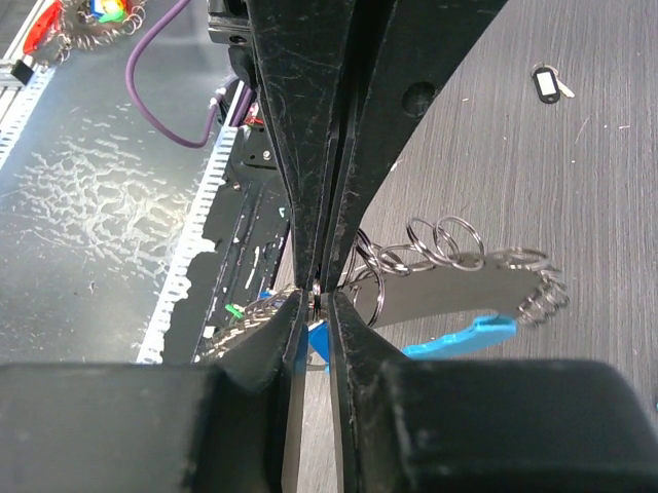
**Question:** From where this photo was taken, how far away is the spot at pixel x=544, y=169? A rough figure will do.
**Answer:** 427 mm

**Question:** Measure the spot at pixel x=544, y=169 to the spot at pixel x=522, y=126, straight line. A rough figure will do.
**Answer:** 59 mm

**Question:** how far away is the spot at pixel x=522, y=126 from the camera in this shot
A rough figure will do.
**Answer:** 449 mm

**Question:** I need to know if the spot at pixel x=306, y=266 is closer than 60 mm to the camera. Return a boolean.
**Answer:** false

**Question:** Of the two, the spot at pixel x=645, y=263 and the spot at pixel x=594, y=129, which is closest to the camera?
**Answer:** the spot at pixel x=645, y=263

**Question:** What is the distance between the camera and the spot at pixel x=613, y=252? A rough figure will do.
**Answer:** 384 mm

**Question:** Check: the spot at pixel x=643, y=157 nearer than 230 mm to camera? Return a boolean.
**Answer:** false

